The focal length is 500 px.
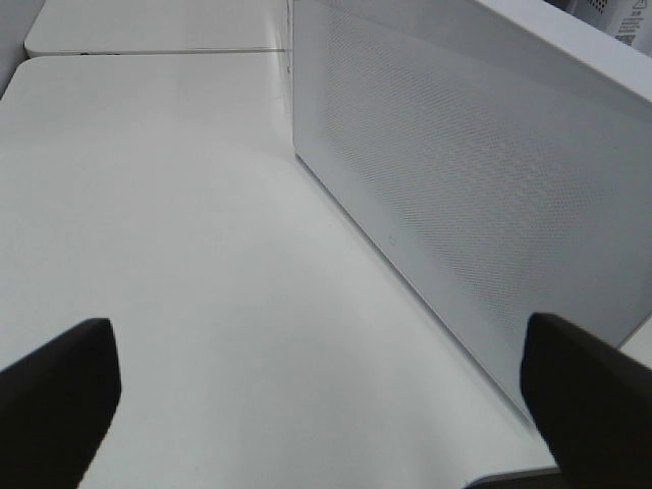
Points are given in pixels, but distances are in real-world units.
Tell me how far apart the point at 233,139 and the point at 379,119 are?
0.23 metres

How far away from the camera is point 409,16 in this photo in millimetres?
307

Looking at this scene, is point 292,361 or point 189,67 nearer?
point 292,361

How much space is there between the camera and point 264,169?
531 mm

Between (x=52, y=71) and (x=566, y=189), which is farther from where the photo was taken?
(x=52, y=71)

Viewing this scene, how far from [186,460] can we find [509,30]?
32.6cm

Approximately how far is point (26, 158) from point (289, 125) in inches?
11.04

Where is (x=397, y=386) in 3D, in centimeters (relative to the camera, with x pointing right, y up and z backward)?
(5.5, -12.3, -37.7)

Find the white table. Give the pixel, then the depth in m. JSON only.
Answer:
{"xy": [184, 256], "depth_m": 0.453}

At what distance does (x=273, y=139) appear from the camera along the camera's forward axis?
0.56 meters

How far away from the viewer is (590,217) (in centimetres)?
25.0

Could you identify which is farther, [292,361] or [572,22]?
[292,361]

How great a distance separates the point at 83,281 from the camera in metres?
0.43

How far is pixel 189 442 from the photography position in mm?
348

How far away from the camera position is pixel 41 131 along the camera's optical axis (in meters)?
0.56

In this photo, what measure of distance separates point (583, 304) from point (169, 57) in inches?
23.07

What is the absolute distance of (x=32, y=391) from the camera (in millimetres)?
87

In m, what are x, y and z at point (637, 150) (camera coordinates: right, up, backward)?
(0.134, 0.031, -0.218)
